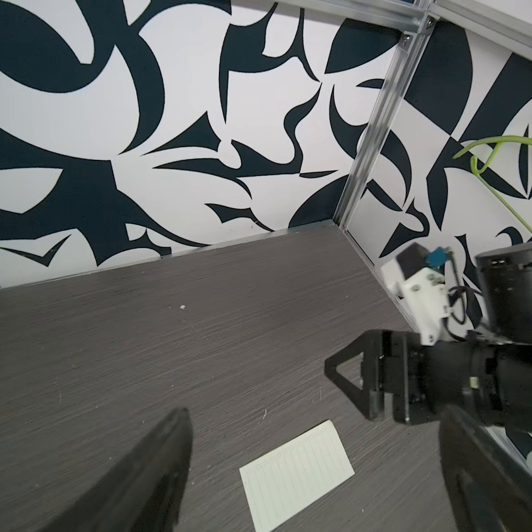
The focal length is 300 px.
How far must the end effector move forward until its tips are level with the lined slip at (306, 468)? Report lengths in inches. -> 6.8 inches
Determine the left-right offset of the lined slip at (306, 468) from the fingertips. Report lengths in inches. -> Left by 0.2 inches
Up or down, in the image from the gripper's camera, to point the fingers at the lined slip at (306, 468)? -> Down
